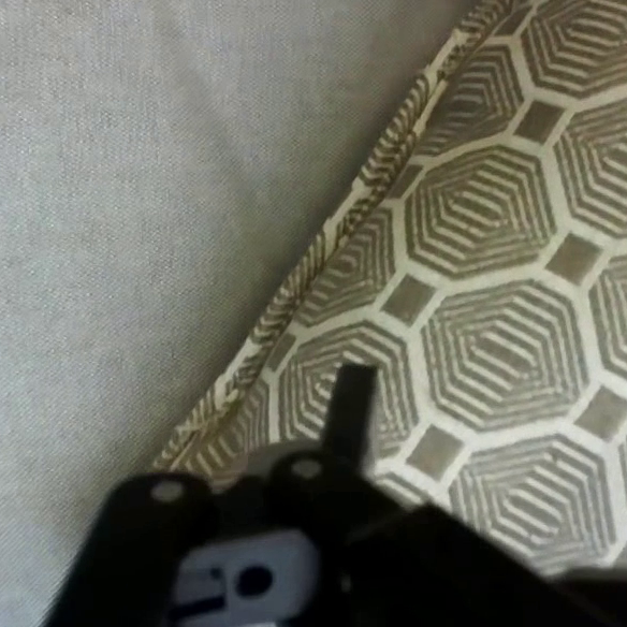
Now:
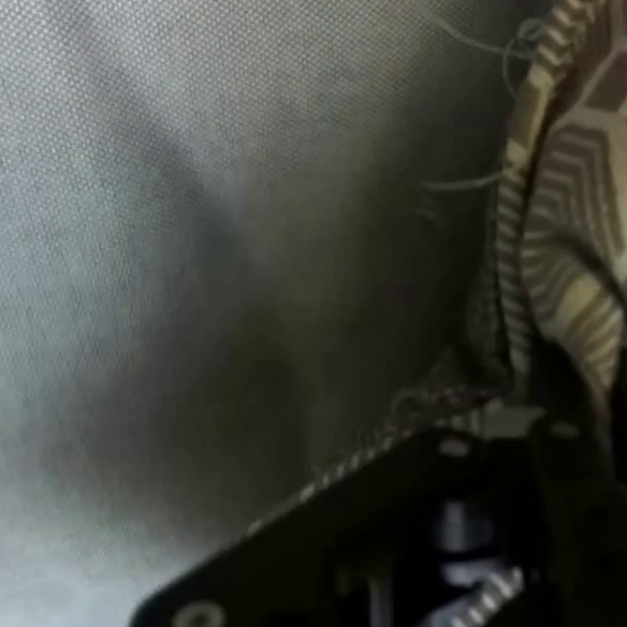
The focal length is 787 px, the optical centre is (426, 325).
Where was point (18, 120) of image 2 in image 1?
[124, 93]
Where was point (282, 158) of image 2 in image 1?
[302, 141]
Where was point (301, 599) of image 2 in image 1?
on the gripper
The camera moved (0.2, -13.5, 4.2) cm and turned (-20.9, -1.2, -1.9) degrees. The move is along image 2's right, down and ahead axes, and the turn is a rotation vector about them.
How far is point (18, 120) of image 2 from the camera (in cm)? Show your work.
Same point in image 1: (124, 93)
Lens distortion: small
Without the rotation = (124, 93) rotated by (20.9, 1.2, 1.9) degrees = (97, -284)
Disparity in y = -284 - 120 = -404 px
Pixels from centre = -284 - 325 = -609 px
Depth = (focal length * move down - pixels from centre * move ahead) / disparity = (787 * (-13.5) - (-609) * 4.2) / (-404) = (-10624.5 - (-2557.8)) / (-404) = -8066.7 / (-404) = 20.0 cm
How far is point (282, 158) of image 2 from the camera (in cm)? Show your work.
Same point in image 1: (302, 141)
Lens distortion: small
Without the rotation = (302, 141) rotated by (20.9, 1.2, 1.9) degrees = (311, -211)
Disparity in y = -211 - 158 = -369 px
Pixels from centre = -211 - 325 = -536 px
Depth = (focal length * move down - pixels from centre * move ahead) / disparity = (787 * (-13.5) - (-536) * 4.2) / (-369) = (-10624.5 - (-2251.2)) / (-369) = -8373.3 / (-369) = 22.7 cm
